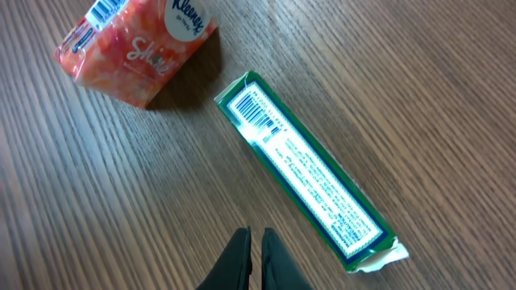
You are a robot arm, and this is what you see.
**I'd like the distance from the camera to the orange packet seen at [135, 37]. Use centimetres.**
12.5 cm

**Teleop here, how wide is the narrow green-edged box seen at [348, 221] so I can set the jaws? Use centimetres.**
2.4 cm

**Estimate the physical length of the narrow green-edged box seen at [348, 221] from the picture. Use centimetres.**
9.9 cm

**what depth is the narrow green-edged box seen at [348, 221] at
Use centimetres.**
10.3 cm

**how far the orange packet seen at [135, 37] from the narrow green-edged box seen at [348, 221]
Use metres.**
0.127 m

